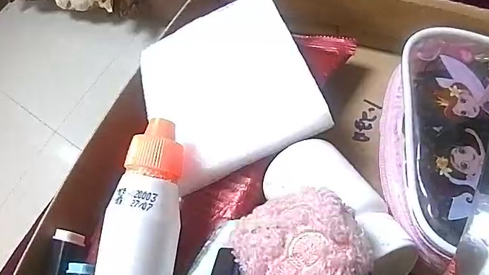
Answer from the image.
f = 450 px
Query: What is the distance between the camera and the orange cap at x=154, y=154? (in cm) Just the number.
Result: 15.2
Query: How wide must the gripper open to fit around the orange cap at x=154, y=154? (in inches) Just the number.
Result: 0.8
